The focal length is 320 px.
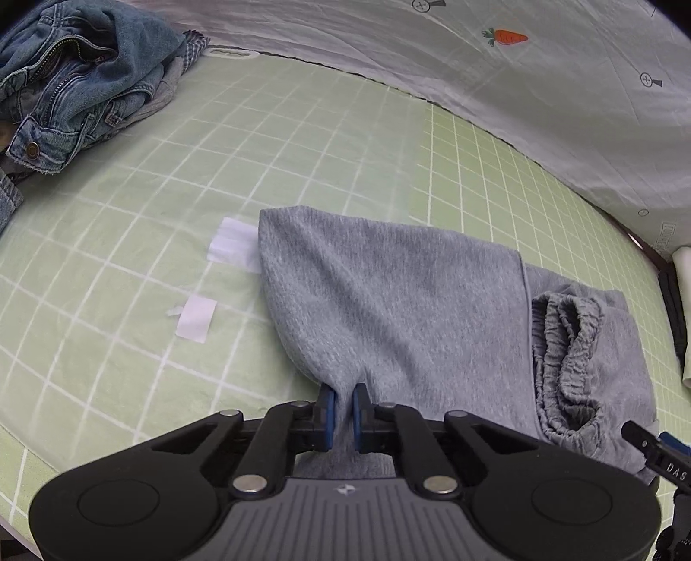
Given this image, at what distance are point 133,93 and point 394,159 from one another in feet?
0.983

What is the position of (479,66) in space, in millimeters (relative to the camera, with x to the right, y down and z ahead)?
(223, -412, 380)

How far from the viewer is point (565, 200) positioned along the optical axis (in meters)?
0.442

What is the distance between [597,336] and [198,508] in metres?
0.315

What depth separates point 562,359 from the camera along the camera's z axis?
0.223 m

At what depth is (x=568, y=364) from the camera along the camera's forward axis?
0.214 metres

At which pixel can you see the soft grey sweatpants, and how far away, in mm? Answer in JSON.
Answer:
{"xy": [388, 302], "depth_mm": 215}

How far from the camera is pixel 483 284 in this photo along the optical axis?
0.801 feet

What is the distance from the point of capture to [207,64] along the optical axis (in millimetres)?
335

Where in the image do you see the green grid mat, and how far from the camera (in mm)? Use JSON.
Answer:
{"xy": [302, 143], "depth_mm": 292}

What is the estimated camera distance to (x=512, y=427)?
0.206 m

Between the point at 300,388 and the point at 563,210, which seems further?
the point at 563,210

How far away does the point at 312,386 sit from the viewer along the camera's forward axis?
192 millimetres

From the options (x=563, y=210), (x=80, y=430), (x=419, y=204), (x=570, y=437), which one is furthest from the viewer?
(x=563, y=210)

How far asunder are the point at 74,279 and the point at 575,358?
0.393 m

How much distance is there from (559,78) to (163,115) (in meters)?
0.592

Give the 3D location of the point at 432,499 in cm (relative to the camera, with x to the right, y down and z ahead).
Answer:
(1.8, 3.8, 5.6)

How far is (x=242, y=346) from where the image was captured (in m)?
0.191

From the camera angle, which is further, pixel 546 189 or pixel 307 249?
pixel 546 189
